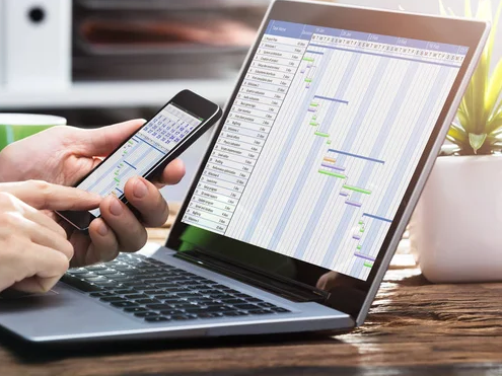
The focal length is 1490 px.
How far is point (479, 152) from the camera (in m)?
1.082
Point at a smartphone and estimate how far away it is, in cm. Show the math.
Location: (148, 151)
Endpoints: (65, 218), (207, 100)
Size in pixels = √((207 - 65)² + (218 - 100)²) = 185 px
Physical size ≈ 13.3 cm
Distance from the camera = focal length × physical size / size in pixels = 1490 × 13.3 / 185 = 107.1 cm
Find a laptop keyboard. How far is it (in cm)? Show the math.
Location: (163, 292)
Endpoints: (64, 276), (287, 310)
Size in pixels = √((287 - 64)² + (310 - 276)²) = 226 px
Physical size ≈ 14.7 cm
Distance from the camera = focal length × physical size / size in pixels = 1490 × 14.7 / 226 = 96.9 cm
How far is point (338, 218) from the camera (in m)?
0.990
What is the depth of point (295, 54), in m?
1.072
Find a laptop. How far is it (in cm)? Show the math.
Location: (282, 186)
Endpoints: (30, 341), (469, 20)
Size in pixels = √((469 - 30)² + (341 - 20)²) = 544 px
Physical size ≈ 36.6 cm
Distance from the camera = focal length × physical size / size in pixels = 1490 × 36.6 / 544 = 100.2 cm
